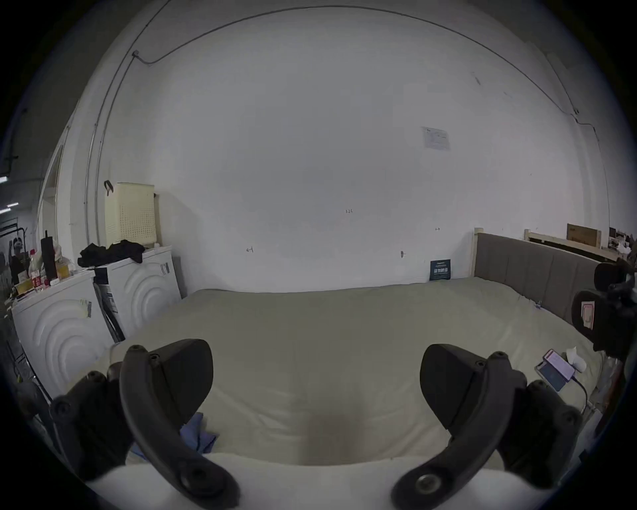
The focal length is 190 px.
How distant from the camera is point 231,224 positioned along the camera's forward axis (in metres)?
1.133

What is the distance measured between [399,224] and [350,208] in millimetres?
327

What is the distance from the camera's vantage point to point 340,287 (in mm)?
1176

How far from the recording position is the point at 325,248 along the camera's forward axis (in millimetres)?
1137

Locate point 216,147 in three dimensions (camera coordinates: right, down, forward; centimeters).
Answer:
(-70.4, -74.3, 103.5)

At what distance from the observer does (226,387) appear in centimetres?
39.7

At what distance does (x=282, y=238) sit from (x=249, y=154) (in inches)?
23.40

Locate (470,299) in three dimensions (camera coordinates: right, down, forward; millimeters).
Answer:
(770, 223, 740)

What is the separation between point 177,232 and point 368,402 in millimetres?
1529

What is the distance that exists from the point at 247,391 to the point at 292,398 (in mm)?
125

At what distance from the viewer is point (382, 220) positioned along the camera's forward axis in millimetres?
1095

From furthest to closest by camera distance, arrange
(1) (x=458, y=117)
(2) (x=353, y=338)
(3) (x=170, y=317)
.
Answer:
1. (1) (x=458, y=117)
2. (3) (x=170, y=317)
3. (2) (x=353, y=338)

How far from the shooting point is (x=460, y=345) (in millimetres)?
472

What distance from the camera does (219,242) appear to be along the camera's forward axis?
3.803 feet

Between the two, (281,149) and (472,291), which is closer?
(472,291)

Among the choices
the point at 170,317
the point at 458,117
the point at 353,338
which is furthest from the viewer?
the point at 458,117

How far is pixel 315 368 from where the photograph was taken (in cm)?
49.3

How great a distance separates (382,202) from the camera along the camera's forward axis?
1.075 meters

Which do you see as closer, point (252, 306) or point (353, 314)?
point (353, 314)

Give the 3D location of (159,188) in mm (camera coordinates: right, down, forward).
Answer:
(-1279, -541, 1086)

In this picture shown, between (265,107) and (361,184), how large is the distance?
83.4cm

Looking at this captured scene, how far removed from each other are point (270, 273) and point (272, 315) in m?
0.396

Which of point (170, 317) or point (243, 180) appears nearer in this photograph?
point (170, 317)
